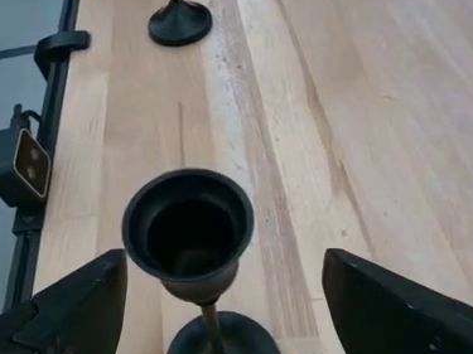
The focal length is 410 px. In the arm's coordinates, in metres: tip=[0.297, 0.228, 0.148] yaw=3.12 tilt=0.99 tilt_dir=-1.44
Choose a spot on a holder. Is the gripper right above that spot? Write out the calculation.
Holder: at (192, 280)
Going straight down, the gripper lands at: (223, 267)
Offset right in the image ≈ -0.006 m
Offset up in the image ≈ -0.008 m
Image right, in the arm's axes = (cos(yaw), sin(yaw)) = (cos(3.12), sin(3.12)) = (-1.000, 0.022)
Image up, in the arm's axes = (-sin(yaw), cos(yaw)) = (-0.022, -1.000)
Move = offset right × image right + offset up × image up = -0.006 × (-1.000, 0.022) + (-0.008) × (-0.022, -1.000) = (0.006, 0.008) m
New position = tip + move = (0.297, 0.228) + (0.006, 0.008) = (0.303, 0.236) m
Distance to move = √(0.006² + 0.008²) = 0.010 m
Lined up (within 0.02 m)? 0.010 < 0.02, so yes
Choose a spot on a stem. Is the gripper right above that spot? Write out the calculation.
Stem: at (181, 19)
Going straight down, the gripper lands at: (223, 267)
Offset right in the image ≈ -0.044 m
Offset up in the image ≈ 0.344 m
Image right, in the arm's axes = (cos(yaw), sin(yaw)) = (cos(3.12), sin(3.12)) = (-1.000, 0.022)
Image up, in the arm's axes = (-sin(yaw), cos(yaw)) = (-0.022, -1.000)
Move = offset right × image right + offset up × image up = -0.044 × (-1.000, 0.022) + 0.344 × (-0.022, -1.000) = (0.036, -0.345) m
New position = tip + move = (0.297, 0.228) + (0.036, -0.345) = (0.333, -0.117) m
Distance to move = √(0.036² + (-0.345)²) = 0.347 m
Lined up (within 0.02 m)? 0.347 ≥ 0.02, so no
